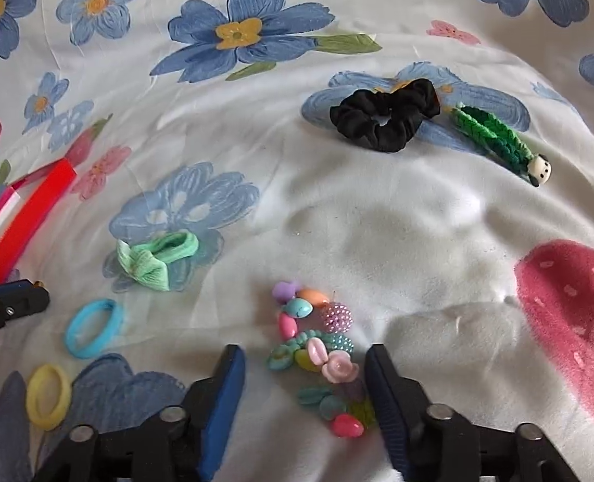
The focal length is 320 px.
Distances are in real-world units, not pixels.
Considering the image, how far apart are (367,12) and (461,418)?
505 millimetres

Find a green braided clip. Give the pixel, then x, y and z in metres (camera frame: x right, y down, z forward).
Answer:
[499,143], at (0.126, -0.065, 0.166)

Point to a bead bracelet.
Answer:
(317,356)

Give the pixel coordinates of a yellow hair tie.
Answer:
[49,398]

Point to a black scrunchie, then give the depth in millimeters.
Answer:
(384, 119), 190 millimeters

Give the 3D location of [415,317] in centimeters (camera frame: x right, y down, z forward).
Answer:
(4.7, 3.0, 11.8)

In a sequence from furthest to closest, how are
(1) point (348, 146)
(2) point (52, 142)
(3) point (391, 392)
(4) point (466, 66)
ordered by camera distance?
(2) point (52, 142) → (4) point (466, 66) → (1) point (348, 146) → (3) point (391, 392)

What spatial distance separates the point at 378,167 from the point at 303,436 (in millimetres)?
144

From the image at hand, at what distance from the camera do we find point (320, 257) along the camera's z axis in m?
0.15

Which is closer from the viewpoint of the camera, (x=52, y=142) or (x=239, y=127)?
(x=239, y=127)

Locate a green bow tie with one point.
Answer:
(158, 260)

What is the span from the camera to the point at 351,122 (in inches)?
7.33

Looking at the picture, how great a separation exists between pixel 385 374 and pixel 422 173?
12.1cm

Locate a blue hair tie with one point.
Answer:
(94, 328)

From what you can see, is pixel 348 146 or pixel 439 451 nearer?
pixel 439 451

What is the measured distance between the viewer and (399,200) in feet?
0.54

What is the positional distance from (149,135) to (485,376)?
32.6cm

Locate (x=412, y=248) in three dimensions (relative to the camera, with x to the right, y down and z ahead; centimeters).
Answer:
(5.4, 0.3, 14.2)

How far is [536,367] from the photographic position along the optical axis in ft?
0.29

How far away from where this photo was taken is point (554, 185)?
151 millimetres

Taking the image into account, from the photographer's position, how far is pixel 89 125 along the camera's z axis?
38.7cm

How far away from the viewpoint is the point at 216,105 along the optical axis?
0.28m

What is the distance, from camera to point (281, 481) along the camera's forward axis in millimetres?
85
